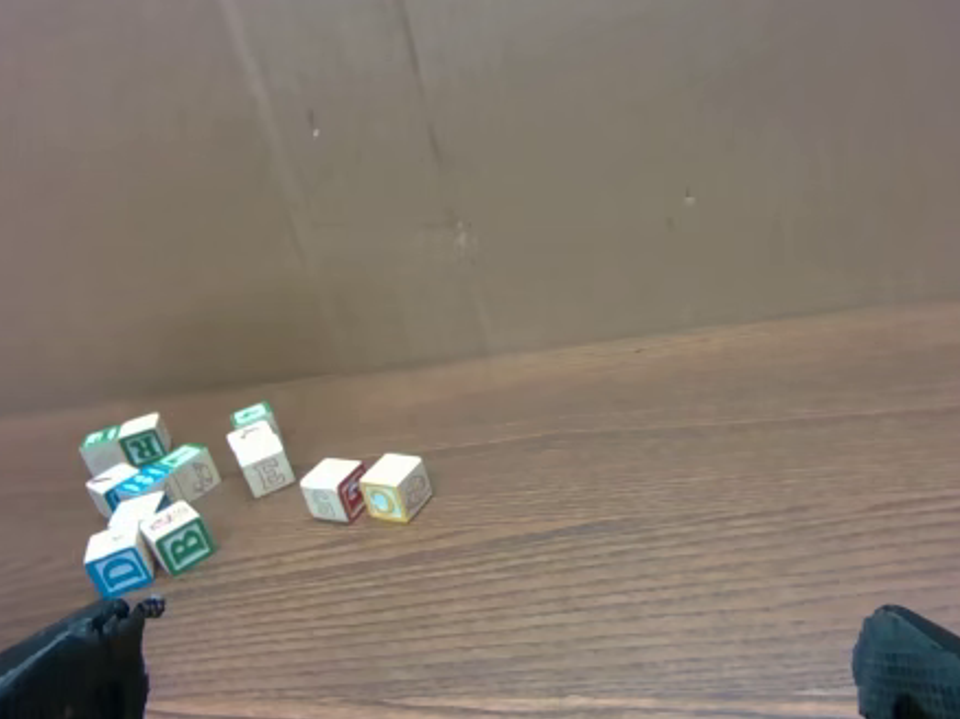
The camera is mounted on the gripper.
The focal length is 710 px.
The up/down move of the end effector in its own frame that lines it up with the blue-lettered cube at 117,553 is 20 centimetres down.
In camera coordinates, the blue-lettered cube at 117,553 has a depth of 43 centimetres.
